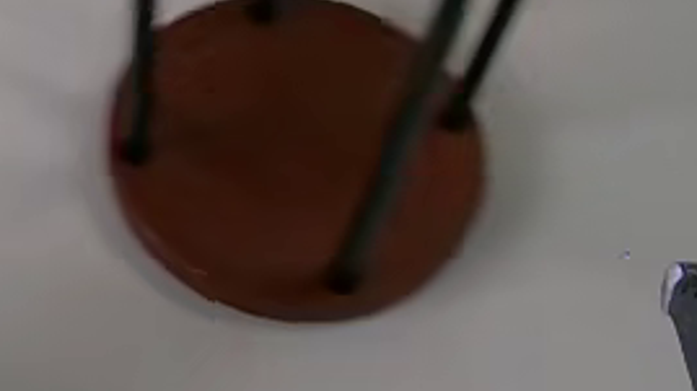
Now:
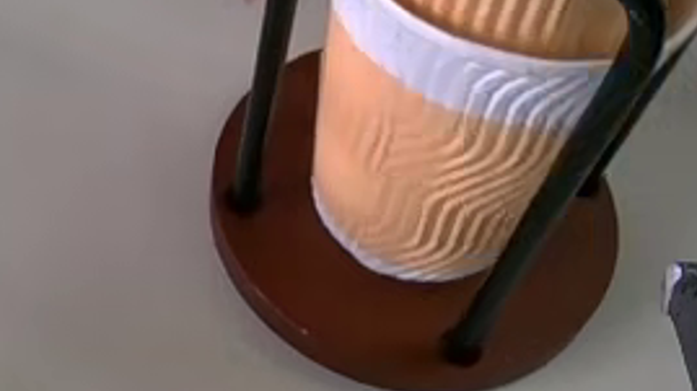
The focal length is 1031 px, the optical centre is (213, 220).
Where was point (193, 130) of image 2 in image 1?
[84, 89]
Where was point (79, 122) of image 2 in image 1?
out of view
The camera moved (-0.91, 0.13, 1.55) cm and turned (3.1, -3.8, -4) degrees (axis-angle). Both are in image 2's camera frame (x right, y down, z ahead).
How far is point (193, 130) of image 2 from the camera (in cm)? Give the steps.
In image 1: (84, 89)
Lens distortion: small
Corrected for the turn = (84, 89) rotated by (-3.1, 3.8, 4) degrees = (161, 140)
Shift in x = 161 - 193 = -32 px
Pixels from centre = 161 - 213 = -52 px
Depth = (focal length × move right - pixels from centre × move ahead) / shift = (1031 × (-0.91) - (-52) × 1.55) / (-32) = (-938.21 - (-80.6)) / (-32) = -857.61 / (-32) = 26.8 cm
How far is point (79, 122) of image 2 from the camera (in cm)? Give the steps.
In image 1: out of view, so can't triangulate
Estimated depth ≈ 27.2 cm
